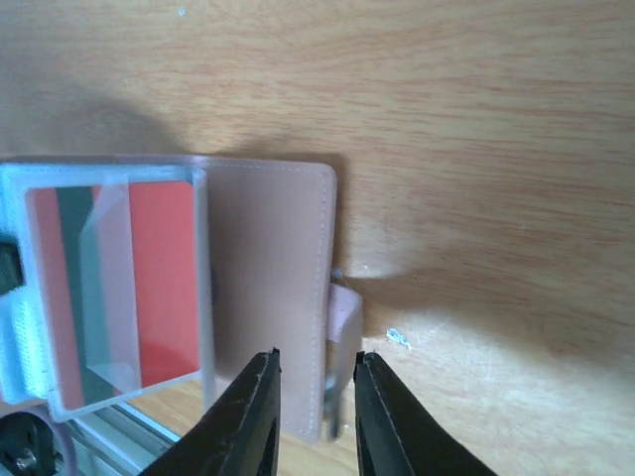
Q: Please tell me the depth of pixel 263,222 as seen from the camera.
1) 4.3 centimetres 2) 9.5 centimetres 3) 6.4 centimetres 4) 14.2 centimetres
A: 4)
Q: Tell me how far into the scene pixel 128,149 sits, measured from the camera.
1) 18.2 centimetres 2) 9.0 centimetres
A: 1)
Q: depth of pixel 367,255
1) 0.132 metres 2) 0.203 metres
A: 1)
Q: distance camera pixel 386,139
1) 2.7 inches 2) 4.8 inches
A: 2)
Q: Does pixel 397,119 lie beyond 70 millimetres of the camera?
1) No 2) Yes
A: 2)
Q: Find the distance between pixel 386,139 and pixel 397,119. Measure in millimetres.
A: 7 millimetres.
